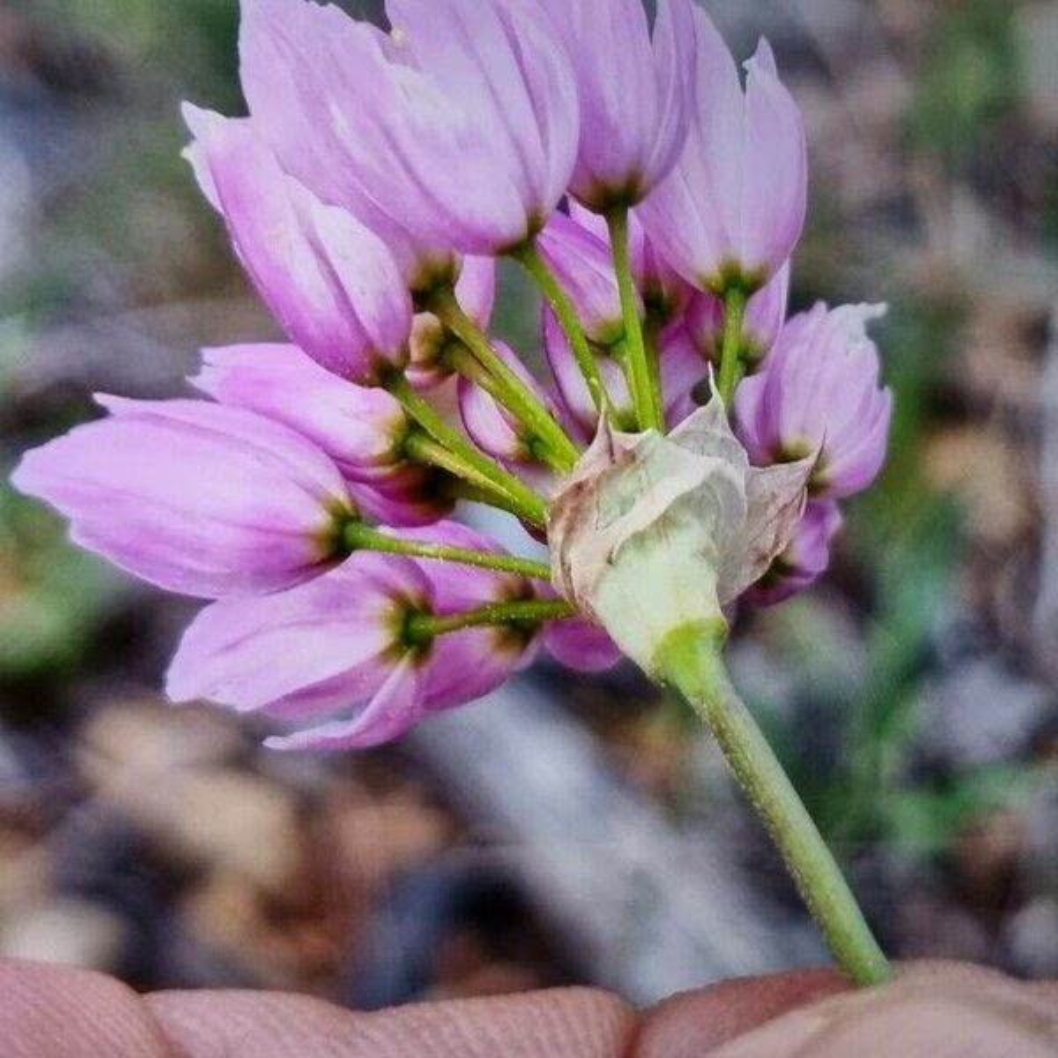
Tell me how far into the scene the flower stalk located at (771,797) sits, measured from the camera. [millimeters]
95 mm
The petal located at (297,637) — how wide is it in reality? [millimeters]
4 mm
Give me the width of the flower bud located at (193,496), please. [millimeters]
7 mm
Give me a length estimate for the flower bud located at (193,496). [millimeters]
12 mm
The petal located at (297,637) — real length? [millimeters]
11 mm
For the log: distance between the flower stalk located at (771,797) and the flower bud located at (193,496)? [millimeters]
23 mm
